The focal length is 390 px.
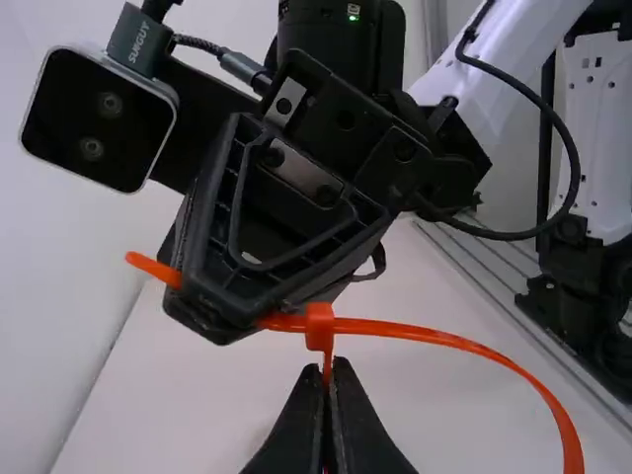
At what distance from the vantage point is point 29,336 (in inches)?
21.53

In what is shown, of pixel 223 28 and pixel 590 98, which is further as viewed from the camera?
pixel 223 28

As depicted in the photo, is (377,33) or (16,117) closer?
(377,33)

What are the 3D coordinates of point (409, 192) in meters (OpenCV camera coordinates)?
(0.032, -0.018, 0.145)

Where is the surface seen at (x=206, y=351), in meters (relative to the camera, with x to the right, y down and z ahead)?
(-0.202, 0.189, 0.659)

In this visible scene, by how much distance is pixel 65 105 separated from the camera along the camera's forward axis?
13.2cm

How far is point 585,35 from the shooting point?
336 mm

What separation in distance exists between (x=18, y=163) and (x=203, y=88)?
642mm

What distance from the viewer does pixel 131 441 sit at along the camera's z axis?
1.688 ft

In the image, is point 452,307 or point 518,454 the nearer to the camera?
point 518,454

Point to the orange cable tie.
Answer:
(434, 338)

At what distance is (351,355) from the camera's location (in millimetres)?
582

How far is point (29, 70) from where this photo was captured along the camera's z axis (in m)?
0.710

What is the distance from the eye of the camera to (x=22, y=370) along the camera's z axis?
0.519 m

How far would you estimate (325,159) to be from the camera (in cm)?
15.2

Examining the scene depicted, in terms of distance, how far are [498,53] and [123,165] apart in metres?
0.240

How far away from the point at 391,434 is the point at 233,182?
1.423ft

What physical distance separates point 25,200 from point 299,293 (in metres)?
0.702
